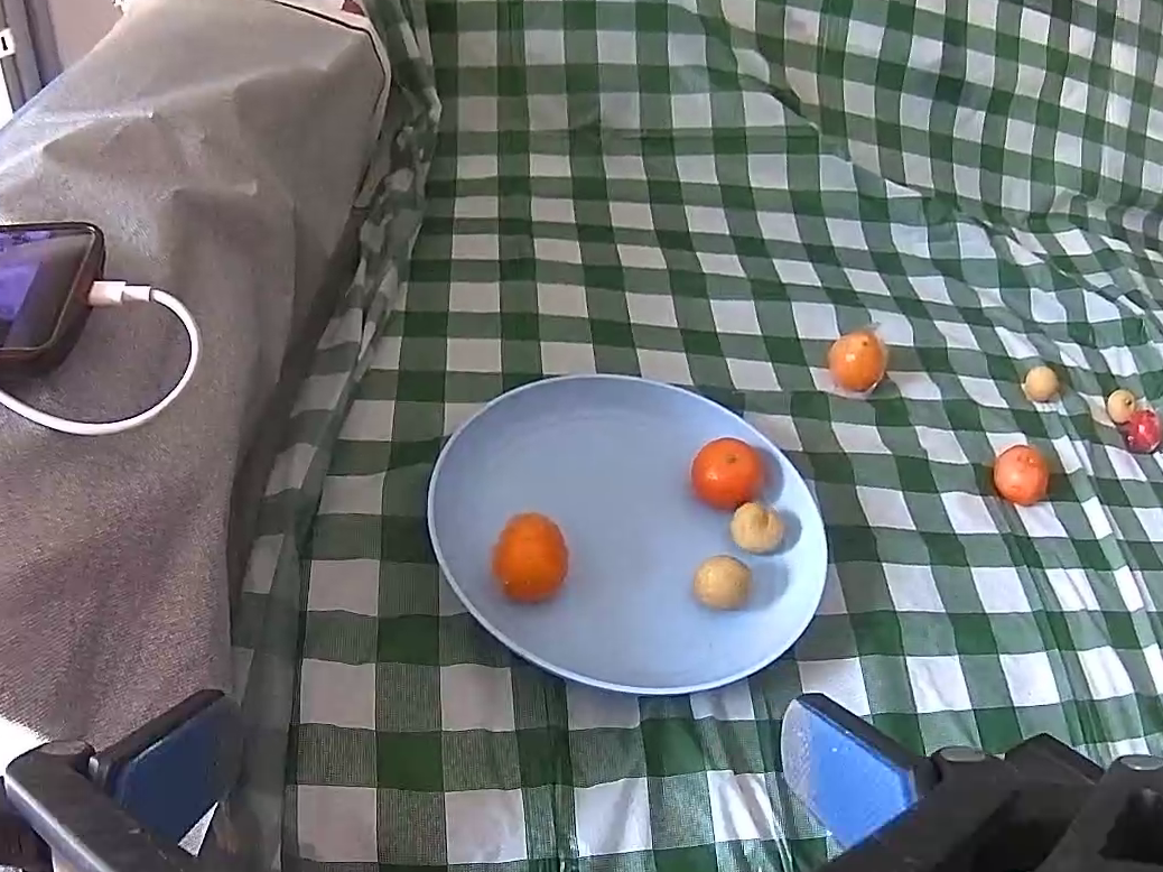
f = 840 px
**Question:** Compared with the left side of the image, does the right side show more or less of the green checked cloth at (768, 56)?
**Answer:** more

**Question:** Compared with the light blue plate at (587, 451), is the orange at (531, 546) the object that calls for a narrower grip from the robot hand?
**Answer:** yes

